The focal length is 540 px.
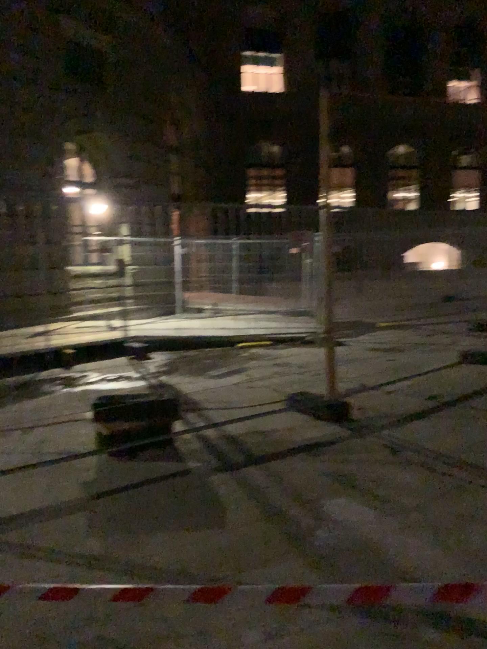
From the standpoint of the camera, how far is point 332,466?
3863mm

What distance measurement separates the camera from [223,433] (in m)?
4.68

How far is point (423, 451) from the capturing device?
4.06 m

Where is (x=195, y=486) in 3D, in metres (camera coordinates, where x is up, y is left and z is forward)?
(-1.13, 0.31, 3.59)

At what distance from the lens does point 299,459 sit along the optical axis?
404cm

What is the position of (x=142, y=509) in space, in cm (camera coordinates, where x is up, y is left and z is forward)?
(-117, 61, 327)

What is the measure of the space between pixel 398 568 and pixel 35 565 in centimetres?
177

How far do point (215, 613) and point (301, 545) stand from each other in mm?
746

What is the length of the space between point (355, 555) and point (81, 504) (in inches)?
67.4

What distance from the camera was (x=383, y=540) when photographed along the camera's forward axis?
282 centimetres

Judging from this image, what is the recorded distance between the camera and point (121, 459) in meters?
4.12

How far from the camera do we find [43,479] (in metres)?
3.79

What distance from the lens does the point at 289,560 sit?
2662 mm

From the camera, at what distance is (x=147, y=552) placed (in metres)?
2.78

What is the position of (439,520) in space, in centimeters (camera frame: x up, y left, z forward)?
(-112, -109, 300)
